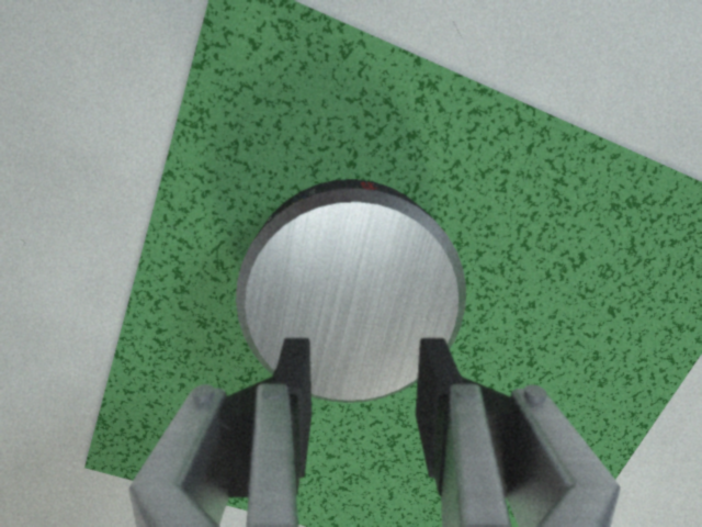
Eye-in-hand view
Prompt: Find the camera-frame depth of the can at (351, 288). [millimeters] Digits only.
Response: 160

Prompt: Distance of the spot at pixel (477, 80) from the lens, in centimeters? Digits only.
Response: 17.5

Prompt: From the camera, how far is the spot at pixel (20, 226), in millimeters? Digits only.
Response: 185

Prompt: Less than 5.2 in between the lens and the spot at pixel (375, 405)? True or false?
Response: false

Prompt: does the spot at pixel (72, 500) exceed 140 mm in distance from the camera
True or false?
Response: true

